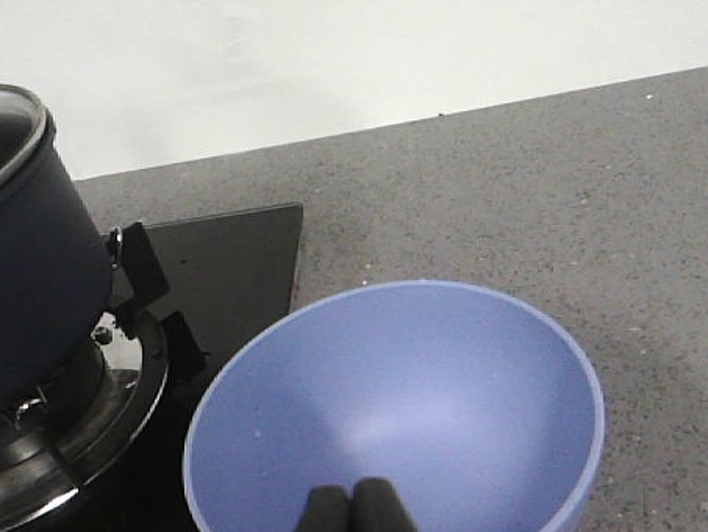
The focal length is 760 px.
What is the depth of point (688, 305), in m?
0.387
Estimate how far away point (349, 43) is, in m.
0.561
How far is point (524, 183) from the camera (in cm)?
50.1
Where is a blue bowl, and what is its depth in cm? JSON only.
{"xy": [446, 390], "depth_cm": 35.3}
